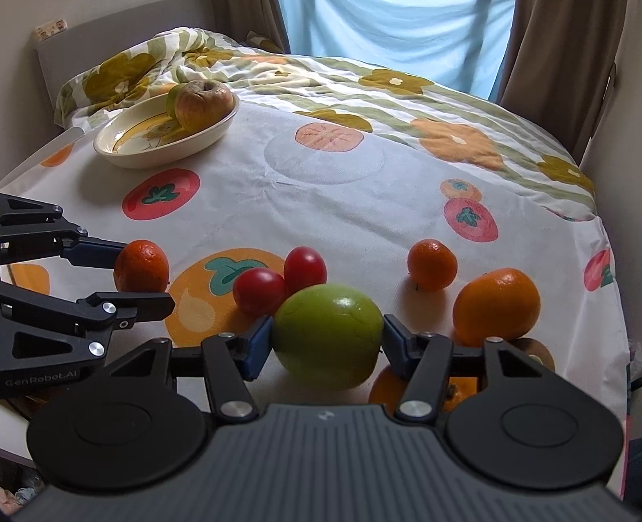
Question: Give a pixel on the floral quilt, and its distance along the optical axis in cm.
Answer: [280, 74], 101.3 cm

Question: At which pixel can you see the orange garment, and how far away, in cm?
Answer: I don't see the orange garment anywhere in the frame.

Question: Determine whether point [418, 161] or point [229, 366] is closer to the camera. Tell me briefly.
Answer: The nearer one is point [229, 366].

